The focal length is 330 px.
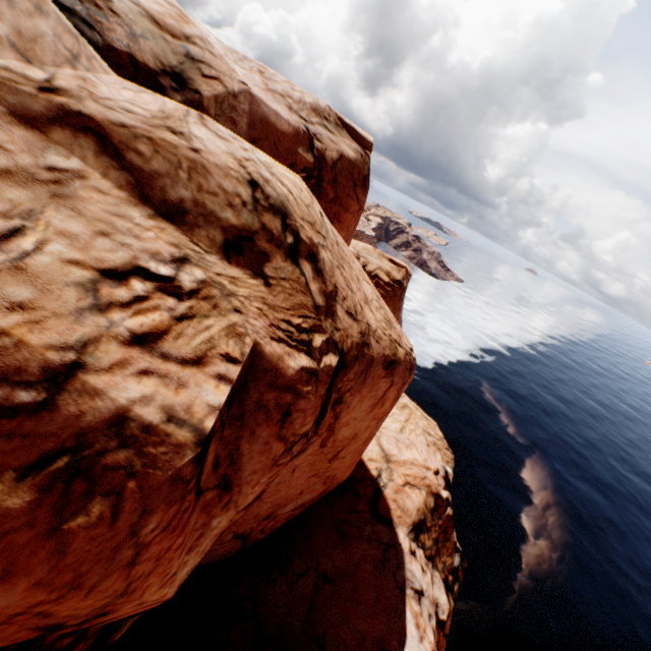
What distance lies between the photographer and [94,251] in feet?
13.4

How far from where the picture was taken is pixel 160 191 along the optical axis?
5.32m

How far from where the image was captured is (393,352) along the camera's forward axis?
37.4 feet

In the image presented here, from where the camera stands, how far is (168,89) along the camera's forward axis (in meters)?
7.95

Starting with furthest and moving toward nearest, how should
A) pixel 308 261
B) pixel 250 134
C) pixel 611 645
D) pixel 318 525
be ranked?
pixel 611 645 > pixel 318 525 > pixel 250 134 > pixel 308 261

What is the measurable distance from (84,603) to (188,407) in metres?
2.33

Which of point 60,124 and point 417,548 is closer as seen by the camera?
point 60,124

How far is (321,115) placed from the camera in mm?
14625

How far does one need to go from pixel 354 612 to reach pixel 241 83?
19.0 m

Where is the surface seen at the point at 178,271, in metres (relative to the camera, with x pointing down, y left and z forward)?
(-0.83, 2.24, 4.95)

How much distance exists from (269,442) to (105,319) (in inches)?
130

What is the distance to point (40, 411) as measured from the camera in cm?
315

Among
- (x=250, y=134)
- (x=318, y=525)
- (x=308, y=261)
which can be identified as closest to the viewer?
(x=308, y=261)

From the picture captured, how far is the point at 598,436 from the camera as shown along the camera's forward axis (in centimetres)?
6981

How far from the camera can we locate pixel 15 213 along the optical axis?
3.66 m

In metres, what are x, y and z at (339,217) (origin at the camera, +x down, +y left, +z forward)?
(-5.01, -0.64, 15.06)

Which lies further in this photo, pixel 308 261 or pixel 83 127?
pixel 308 261

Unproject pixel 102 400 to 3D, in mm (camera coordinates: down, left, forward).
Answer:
(792, 2365, 3447)

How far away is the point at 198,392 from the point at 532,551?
47.8 m

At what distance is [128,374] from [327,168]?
12.4 metres

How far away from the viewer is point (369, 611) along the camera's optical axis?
12430 millimetres

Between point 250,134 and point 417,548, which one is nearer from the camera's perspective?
point 250,134

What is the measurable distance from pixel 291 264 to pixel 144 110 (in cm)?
378
